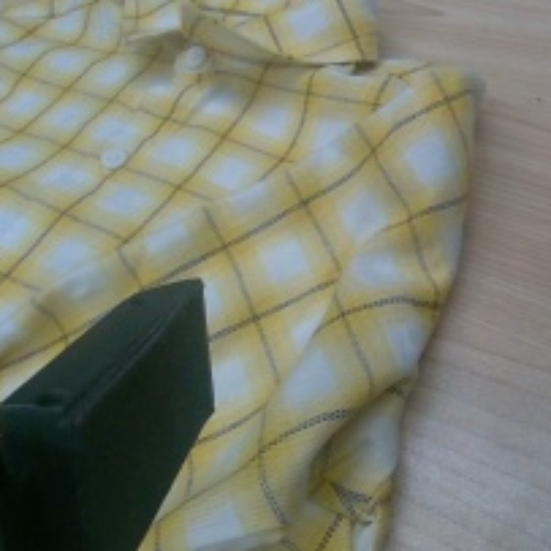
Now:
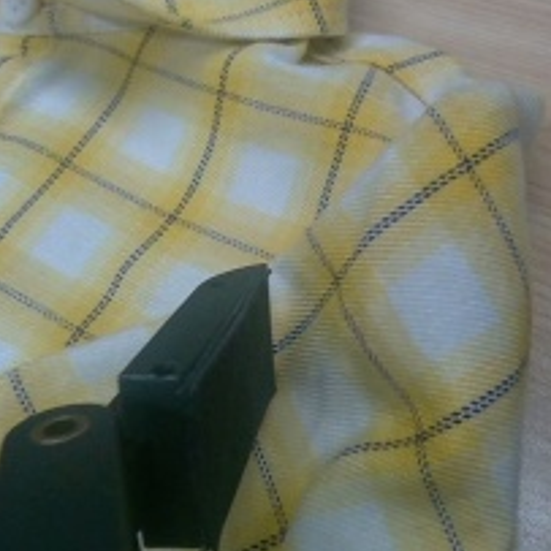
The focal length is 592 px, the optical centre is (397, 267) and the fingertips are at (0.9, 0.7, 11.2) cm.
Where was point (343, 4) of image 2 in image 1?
[374, 42]
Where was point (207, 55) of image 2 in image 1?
[300, 74]
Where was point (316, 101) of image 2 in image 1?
[358, 92]
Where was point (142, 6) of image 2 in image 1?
[267, 50]
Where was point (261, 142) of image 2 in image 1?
[330, 116]
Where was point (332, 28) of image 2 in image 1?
[368, 56]
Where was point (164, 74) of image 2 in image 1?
[276, 87]
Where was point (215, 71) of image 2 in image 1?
[305, 82]
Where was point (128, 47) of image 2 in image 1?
[255, 75]
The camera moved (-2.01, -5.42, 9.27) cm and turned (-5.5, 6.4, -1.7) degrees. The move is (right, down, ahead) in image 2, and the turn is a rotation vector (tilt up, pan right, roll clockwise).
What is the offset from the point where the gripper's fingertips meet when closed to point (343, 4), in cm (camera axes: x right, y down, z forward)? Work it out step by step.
In image 1: (374, 42)
Lens distortion: small
Corrected for the turn = (374, 42) rotated by (5.5, -6.4, 1.7) degrees = (313, -30)
Shift in y = -30 - 4 = -34 px
Pixels from centre = -30 - 267 = -297 px
Depth = (focal length * move down - pixels from centre * move ahead) / shift = (592 * (-5.42) - (-297) * 9.27) / (-34) = (-3208.64 - (-2753.19)) / (-34) = -455.45 / (-34) = 13.4 cm
Right of the camera = (x - centre x) * depth / focal length = (343 - 397) * 13.4 / 592 = -1.2 cm
Down from the camera = (y - centre y) * depth / focal length = (4 - 267) * 13.4 / 592 = -6.0 cm
Offset = (right, down, depth) - fingertips = (-1.2, -6.0, 13.4) - (0.9, 0.7, 11.2) = (-2.1, -6.7, 2.2) cm
Would closing now pinch that exact spot? no
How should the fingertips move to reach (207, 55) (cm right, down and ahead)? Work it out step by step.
In image 1: (300, 74)
Lens distortion: small
Corrected for the turn = (300, 74) rotated by (5.5, -6.4, 1.7) degrees = (232, -1)
Shift in y = -1 - 55 = -56 px
Pixels from centre = -1 - 267 = -268 px
Depth = (focal length * move down - pixels from centre * move ahead) / shift = (592 * (-5.42) - (-268) * 9.27) / (-56) = (-3208.64 - (-2484.36)) / (-56) = -724.28 / (-56) = 12.9 cm
Right of the camera = (x - centre x) * depth / focal length = (207 - 397) * 12.9 / 592 = -4.1 cm
Down from the camera = (y - centre y) * depth / focal length = (55 - 267) * 12.9 / 592 = -4.6 cm
Offset = (right, down, depth) - fingertips = (-4.1, -4.6, 12.9) - (0.9, 0.7, 11.2) = (-5.0, -5.3, 1.7) cm
Would closing now pinch that exact spot? no
